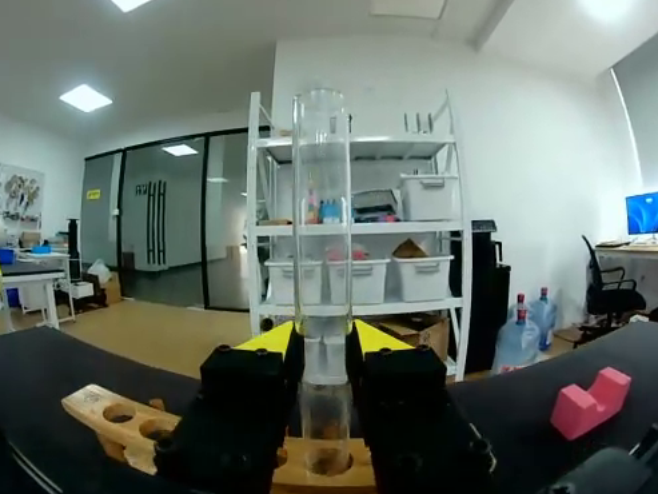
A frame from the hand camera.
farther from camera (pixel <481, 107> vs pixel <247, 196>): pixel <481, 107>
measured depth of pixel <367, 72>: 1.8 m
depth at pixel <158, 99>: 2.7 m
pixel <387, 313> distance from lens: 1.4 m
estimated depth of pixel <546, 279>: 1.8 m
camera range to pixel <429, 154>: 1.7 m
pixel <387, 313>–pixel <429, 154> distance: 1.0 m
